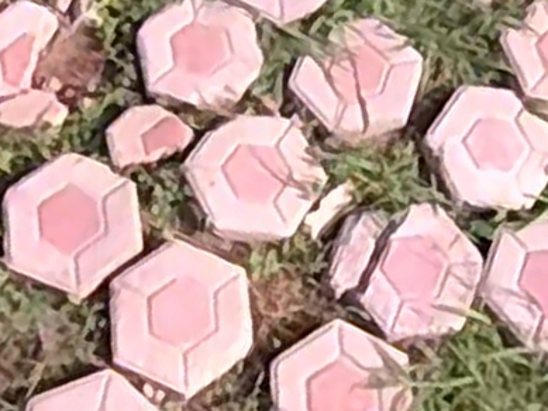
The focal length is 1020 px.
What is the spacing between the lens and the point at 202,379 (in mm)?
1498

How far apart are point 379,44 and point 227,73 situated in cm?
25.6

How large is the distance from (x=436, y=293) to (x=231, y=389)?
1.080ft

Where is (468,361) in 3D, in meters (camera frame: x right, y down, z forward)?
(0.280, 0.222, 1.498)

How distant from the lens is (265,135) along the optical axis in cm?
161.9

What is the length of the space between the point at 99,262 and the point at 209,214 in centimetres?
17.8

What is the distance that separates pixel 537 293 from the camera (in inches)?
60.09

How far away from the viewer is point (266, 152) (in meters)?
1.607

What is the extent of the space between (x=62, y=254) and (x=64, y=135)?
195 mm

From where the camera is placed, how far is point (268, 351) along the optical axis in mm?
1526

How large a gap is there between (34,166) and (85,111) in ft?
0.421

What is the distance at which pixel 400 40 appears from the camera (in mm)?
1676

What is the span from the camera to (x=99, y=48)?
1.682 meters

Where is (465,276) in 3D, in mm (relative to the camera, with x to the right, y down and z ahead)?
(285, 105, 1536)

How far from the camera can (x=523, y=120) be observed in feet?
5.245

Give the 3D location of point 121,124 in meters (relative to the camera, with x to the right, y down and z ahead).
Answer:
(-0.241, -0.129, 1.619)

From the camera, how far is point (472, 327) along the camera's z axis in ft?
4.957

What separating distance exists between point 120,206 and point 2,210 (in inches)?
6.97
